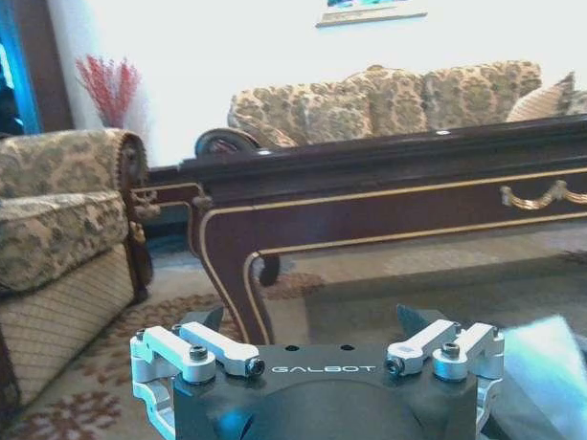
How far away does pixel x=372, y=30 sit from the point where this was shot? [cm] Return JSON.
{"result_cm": 267.5}

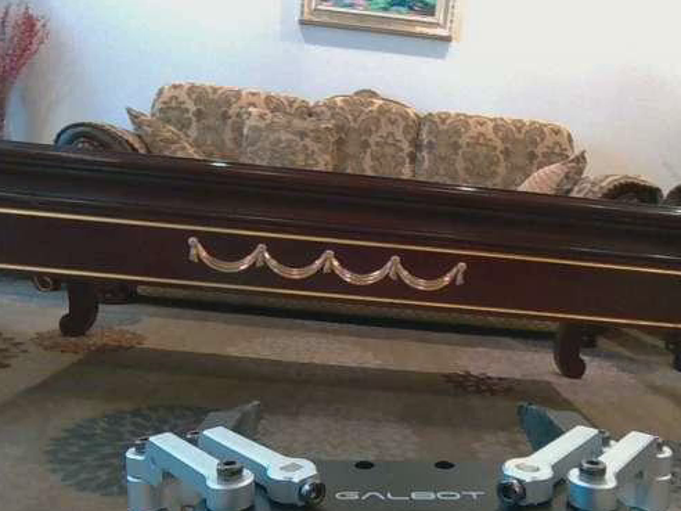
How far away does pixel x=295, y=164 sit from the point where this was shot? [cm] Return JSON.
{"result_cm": 245.3}

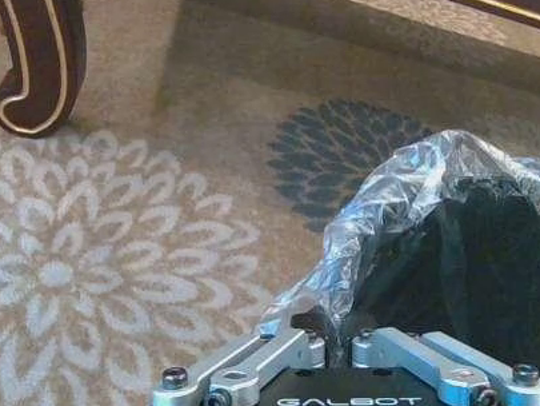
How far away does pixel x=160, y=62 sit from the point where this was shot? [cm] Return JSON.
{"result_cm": 83.9}

